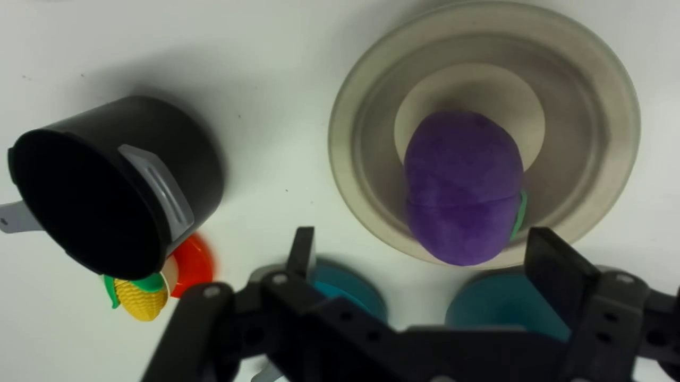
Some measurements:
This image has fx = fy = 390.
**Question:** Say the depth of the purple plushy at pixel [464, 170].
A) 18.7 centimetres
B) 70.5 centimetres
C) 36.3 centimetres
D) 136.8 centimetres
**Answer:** A

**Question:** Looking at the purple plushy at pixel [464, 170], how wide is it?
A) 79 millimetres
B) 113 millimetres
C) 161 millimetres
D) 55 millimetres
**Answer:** D

